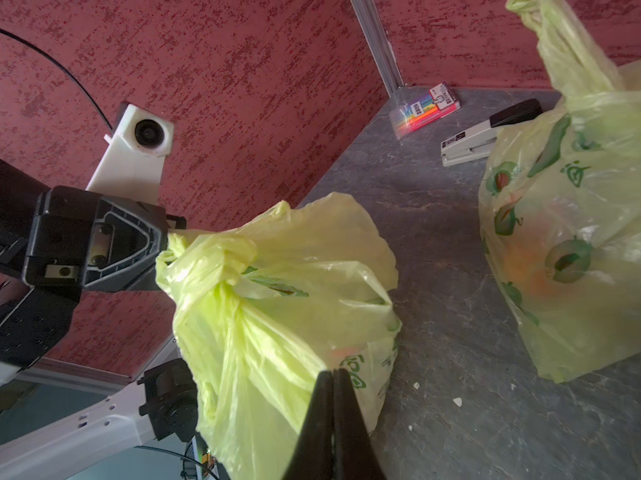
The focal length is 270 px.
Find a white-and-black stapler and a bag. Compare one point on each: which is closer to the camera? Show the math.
White-and-black stapler: at (468, 145), depth ≈ 45.7 cm
Bag: at (597, 194), depth ≈ 19.2 cm
Depths: 19.2 < 45.7
Answer: bag
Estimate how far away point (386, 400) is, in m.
0.35
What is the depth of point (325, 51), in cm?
63.1
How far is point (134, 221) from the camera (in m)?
0.19
